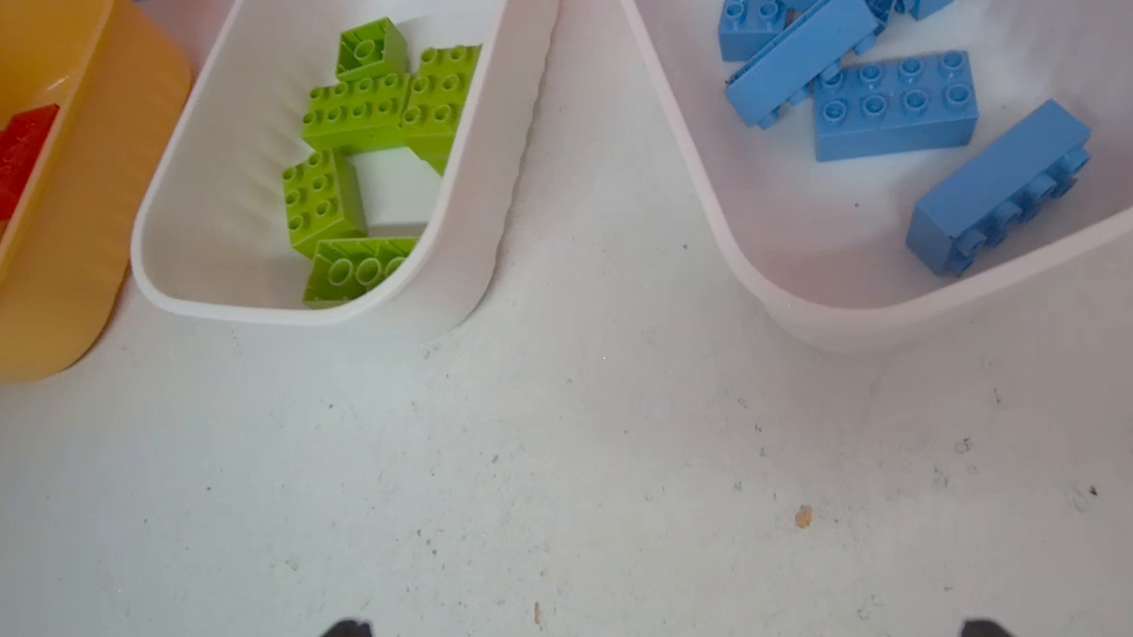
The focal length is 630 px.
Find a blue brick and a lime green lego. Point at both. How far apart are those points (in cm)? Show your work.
Blue brick: pixel (992, 195), depth ~ 22.5 cm
Lime green lego: pixel (322, 199), depth ~ 32.5 cm
Difference across the image ~ 29.4 cm
Depth difference = 32.5 - 22.5 = 10.0 cm
Straight-line distance = sqrt(difference across the image**2 + depth difference**2) = sqrt(29.4**2 + 10.0**2) = 31.1 cm
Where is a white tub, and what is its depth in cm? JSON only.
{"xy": [1073, 29], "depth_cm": 24.0}
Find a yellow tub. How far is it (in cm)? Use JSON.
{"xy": [49, 40], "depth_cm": 42.8}
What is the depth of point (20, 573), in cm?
31.5
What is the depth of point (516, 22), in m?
0.292
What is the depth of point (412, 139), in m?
0.292
